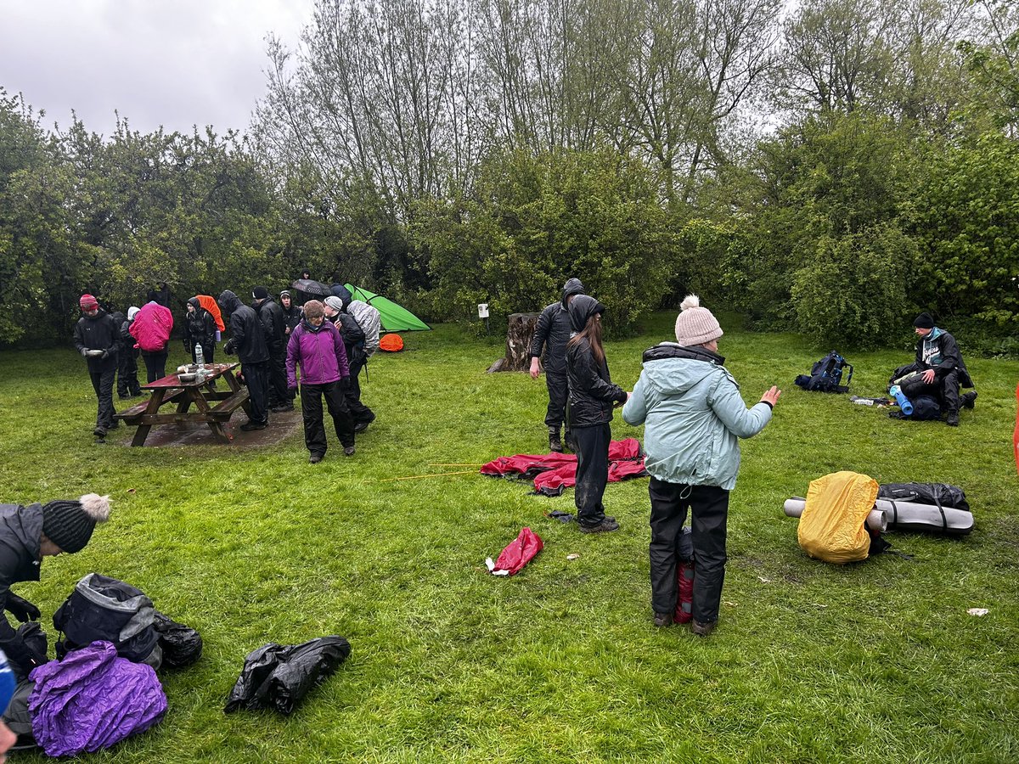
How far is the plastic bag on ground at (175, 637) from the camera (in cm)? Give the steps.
Edge pixels: (165, 614), (165, 669)
Real size ≈ 31.6 cm
Apparent size = 669 - 614 = 55 px
Focal length ≈ 630 px
Depth = focal length * real size / apparent size = 630 * 31.6 / 55 = 362.0 cm
